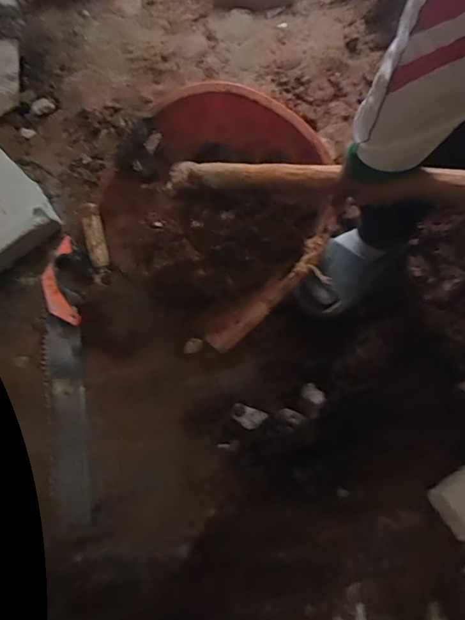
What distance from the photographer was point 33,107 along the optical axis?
924 mm

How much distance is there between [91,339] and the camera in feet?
2.508

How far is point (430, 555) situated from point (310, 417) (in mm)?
279

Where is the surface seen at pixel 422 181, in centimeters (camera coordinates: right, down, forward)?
(22.6, -15.2, 49.4)

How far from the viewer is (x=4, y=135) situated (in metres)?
0.892

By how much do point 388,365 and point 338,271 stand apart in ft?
0.618

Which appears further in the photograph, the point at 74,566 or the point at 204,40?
the point at 204,40

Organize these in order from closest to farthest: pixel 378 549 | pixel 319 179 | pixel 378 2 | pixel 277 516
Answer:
pixel 319 179 < pixel 378 549 < pixel 277 516 < pixel 378 2

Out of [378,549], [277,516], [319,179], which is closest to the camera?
[319,179]

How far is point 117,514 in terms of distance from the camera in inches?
28.50

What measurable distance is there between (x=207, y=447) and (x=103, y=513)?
21.1cm

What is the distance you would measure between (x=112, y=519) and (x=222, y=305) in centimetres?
42.3

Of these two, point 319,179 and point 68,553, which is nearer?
point 319,179

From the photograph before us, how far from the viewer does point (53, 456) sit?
726 mm

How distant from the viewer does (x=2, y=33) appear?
37.46 inches

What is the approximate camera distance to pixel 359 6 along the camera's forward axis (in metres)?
0.969

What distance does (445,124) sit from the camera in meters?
0.396

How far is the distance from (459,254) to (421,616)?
24.72 inches

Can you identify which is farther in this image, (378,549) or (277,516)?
(277,516)

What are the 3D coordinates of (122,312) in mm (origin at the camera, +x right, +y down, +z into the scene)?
(-200, 5, 753)

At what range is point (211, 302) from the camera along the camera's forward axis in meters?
0.779

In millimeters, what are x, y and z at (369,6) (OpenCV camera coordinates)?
(313, -694, 950)

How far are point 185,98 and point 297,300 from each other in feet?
1.381
